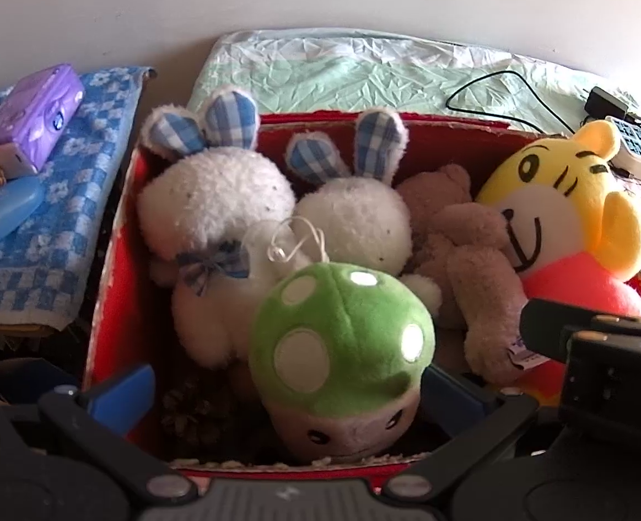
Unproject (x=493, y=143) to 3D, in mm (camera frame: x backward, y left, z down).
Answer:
(-250, -117, -78)

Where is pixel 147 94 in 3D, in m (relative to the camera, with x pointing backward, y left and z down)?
(-0.632, 0.298, -0.294)

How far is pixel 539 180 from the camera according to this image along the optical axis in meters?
0.21

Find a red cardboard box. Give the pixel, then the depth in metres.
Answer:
(113, 307), 0.167 metres

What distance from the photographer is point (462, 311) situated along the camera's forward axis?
20.2 centimetres

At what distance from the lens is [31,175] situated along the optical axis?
15.09 inches

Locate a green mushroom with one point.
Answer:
(339, 340)

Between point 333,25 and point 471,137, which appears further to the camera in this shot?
point 333,25

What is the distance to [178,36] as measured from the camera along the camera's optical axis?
0.55 meters

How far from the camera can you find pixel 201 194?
0.597 ft

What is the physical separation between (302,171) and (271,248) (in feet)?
0.25

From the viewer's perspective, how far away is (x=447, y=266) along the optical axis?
0.21 m

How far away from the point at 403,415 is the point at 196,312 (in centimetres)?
11.4

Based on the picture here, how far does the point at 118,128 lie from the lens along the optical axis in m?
0.44

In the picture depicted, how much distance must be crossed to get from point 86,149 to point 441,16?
53.8 cm

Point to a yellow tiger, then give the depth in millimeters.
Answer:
[565,208], 193 millimeters

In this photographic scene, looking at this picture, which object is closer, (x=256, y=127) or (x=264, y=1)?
(x=256, y=127)

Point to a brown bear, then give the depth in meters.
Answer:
[471, 252], 0.206 meters

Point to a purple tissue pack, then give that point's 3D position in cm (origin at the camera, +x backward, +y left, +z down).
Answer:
(31, 119), at (-36.2, 32.5, -16.3)

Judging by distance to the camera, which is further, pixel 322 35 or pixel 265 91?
pixel 322 35

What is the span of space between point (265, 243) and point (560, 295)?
6.06 inches

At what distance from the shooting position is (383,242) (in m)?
0.21

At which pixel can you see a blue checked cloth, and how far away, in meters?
(58, 208), 0.363 meters
